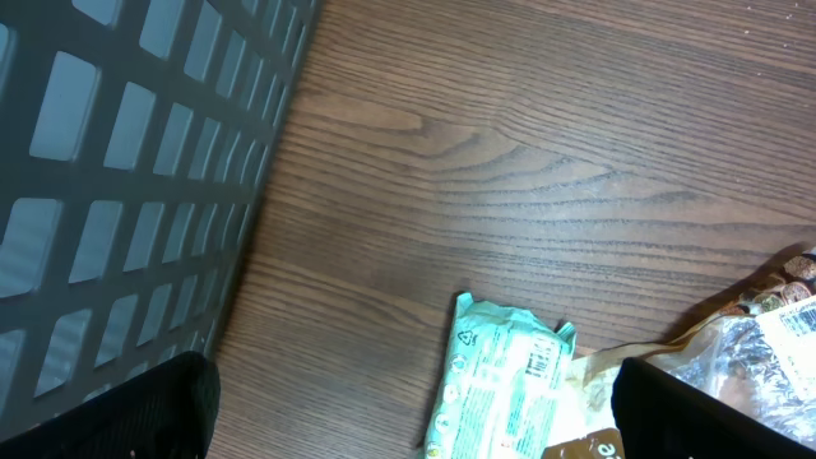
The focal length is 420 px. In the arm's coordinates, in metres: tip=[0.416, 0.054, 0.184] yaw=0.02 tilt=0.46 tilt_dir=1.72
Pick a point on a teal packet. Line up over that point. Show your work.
Teal packet: pixel (508, 358)
Where the gripper would land: (425, 280)
Offset right in the image ≈ 0.052 m
Offset up in the image ≈ -0.045 m
Image right, in the arm's axes = (cos(yaw), sin(yaw)) = (cos(0.02), sin(0.02)) = (1.000, 0.020)
Image up, in the arm's axes = (-sin(yaw), cos(yaw)) = (-0.020, 1.000)
Move = offset right × image right + offset up × image up = 0.052 × (1.000, 0.020) + (-0.045) × (-0.020, 1.000) = (0.053, -0.044) m
Goal = tip + move = (0.416, 0.054) + (0.053, -0.044) = (0.469, 0.010) m
Length of the move = √(0.053² + (-0.044)²) = 0.069 m
Already lined up (within 0.02 m)? 0.069 ≥ 0.02, so no
